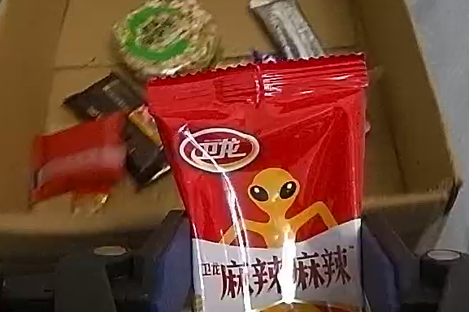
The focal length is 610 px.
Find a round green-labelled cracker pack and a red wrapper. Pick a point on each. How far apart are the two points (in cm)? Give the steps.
Round green-labelled cracker pack: pixel (166, 41), depth ≈ 47.1 cm
Red wrapper: pixel (75, 162), depth ≈ 40.3 cm
Difference across the image ≈ 10.2 cm
Depth difference = 47.1 - 40.3 = 6.8 cm
Straight-line distance = √(difference across the image² + depth difference²) = √(10.2² + 6.8²) = 12.3 cm
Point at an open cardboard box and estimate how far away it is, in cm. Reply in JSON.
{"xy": [419, 57], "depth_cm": 35.6}
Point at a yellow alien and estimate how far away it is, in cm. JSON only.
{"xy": [275, 187], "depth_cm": 14.7}
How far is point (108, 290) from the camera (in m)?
0.09
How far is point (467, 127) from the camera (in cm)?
47.0
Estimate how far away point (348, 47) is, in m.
0.49
